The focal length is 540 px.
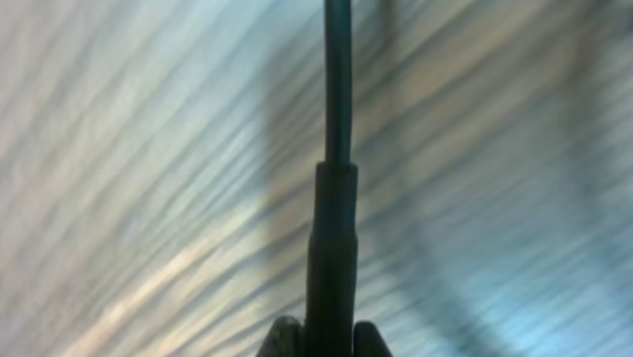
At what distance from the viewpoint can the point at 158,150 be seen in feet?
0.49

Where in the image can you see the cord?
(339, 7)

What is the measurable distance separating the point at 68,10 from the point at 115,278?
0.08 metres

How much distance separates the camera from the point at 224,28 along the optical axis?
5.39 inches

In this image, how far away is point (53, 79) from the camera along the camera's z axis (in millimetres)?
148

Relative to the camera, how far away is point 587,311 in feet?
0.48

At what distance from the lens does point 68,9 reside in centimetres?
14.1

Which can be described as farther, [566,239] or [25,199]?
[25,199]

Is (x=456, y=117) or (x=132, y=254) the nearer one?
(x=456, y=117)

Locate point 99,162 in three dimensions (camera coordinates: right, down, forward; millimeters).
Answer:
(-61, -5, 154)

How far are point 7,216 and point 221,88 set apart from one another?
0.08m

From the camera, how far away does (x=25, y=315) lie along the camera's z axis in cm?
17.4

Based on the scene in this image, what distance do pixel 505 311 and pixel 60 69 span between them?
14.0 centimetres

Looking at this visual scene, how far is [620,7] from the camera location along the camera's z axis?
0.12 meters

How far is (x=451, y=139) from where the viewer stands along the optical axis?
0.450 ft

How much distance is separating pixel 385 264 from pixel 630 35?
86 mm

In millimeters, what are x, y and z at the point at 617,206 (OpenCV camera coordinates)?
(79, 7, 136)
